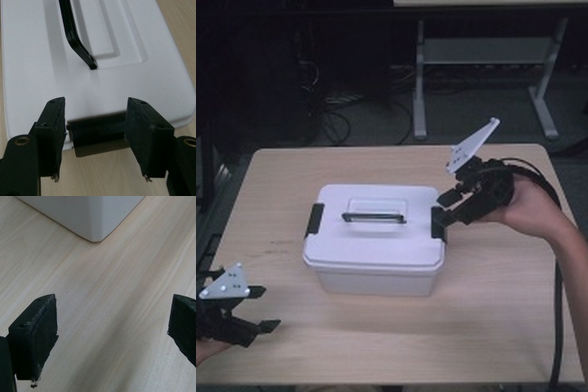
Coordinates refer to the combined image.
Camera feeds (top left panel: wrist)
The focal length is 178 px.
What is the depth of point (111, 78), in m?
0.165
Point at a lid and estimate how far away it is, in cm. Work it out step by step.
Position in the image: (40, 61)
Opposite edges: (2, 69), (181, 57)
Apparent span = √((181 − 2)² + (69 − 57)²) = 179 px
Real span ≈ 17.6 cm
Distance from the camera = focal length × real span / apparent span = 178 × 17.6 / 179 = 17.5 cm
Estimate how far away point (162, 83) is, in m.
0.163
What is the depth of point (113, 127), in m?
0.149
